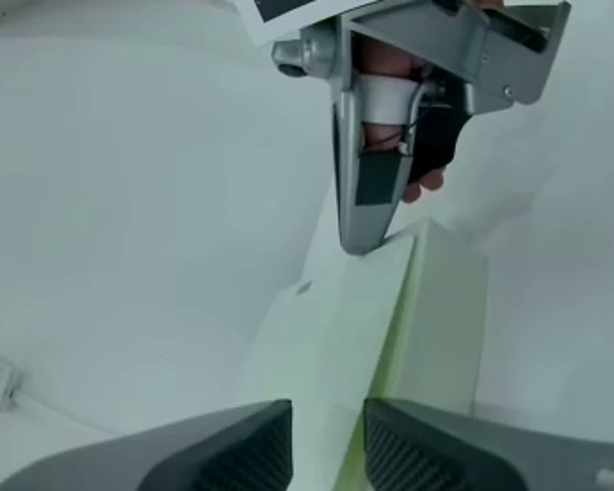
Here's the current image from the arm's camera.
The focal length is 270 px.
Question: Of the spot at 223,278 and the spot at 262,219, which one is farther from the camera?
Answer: The spot at 262,219.

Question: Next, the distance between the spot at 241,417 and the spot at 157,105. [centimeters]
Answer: Around 93.2 centimeters.

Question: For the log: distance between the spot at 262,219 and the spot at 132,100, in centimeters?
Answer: Around 56.7 centimeters.

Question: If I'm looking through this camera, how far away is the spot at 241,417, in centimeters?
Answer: Around 7.5 centimeters.

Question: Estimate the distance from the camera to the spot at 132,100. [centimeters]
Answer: Around 70.2 centimeters.

